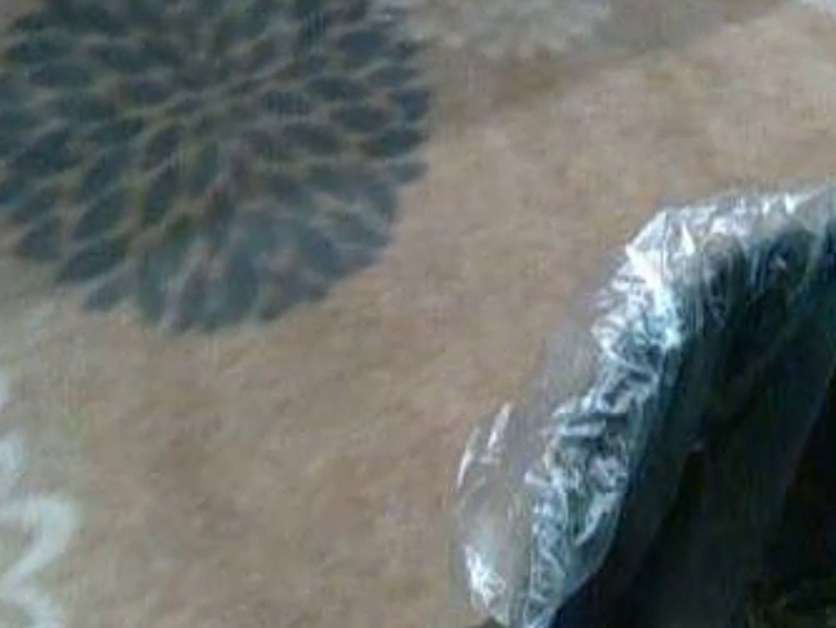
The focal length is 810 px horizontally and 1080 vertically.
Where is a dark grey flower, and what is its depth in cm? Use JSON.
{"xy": [206, 108], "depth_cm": 68.2}
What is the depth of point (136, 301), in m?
0.595
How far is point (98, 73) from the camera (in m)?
0.680
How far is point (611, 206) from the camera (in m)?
0.697
